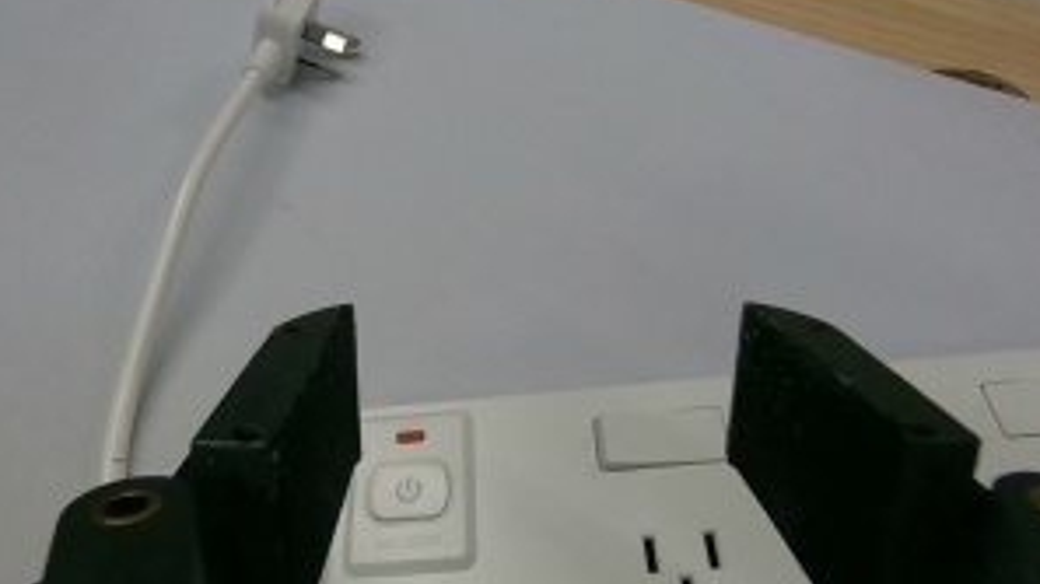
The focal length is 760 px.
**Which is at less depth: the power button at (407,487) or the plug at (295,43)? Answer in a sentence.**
Out of the power button at (407,487) and the plug at (295,43), closest to the camera is the power button.

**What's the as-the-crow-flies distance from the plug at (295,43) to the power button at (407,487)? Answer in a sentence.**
Taking depth into account, the plug at (295,43) and the power button at (407,487) are 0.195 m apart.

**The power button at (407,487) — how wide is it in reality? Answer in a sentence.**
Measured across, the power button at (407,487) comes to 0.017 m.

